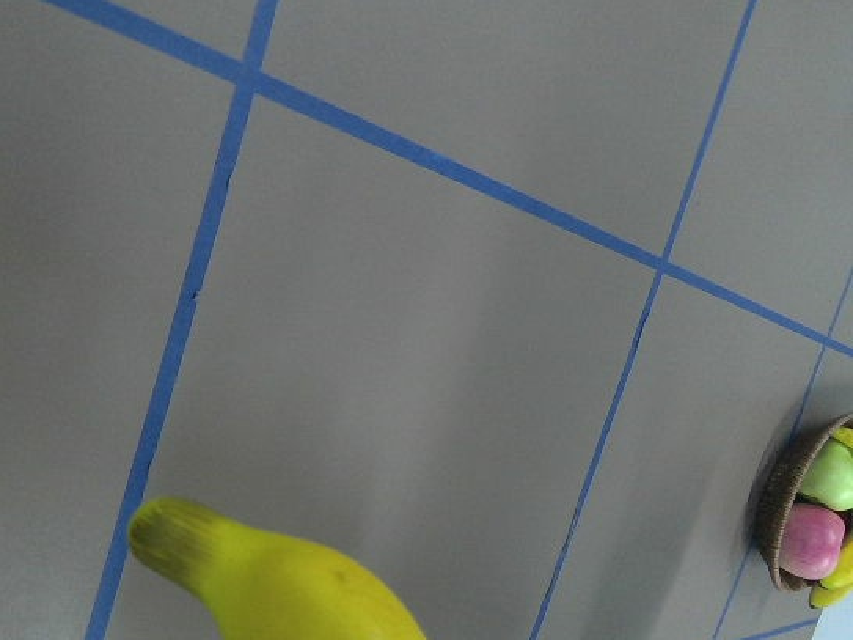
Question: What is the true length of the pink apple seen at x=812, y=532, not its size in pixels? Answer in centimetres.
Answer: Measured end to end, the pink apple seen at x=812, y=532 is approximately 8.3 centimetres.

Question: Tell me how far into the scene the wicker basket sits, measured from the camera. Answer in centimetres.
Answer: From the look of it, the wicker basket is 80.6 centimetres from the camera.

